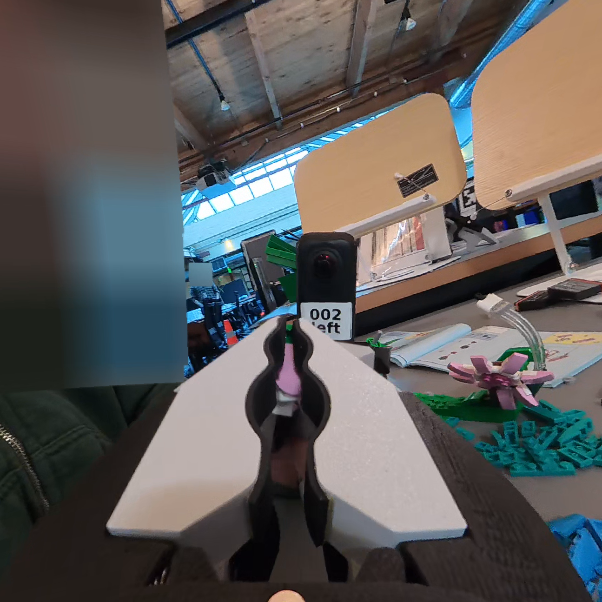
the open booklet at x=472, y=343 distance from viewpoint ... 18.3 inches
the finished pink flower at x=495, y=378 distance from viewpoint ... 9.8 inches
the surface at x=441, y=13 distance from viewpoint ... 214.1 inches
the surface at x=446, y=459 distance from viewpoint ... 2.9 inches
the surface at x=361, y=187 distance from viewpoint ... 32.9 inches
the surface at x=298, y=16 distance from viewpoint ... 175.6 inches
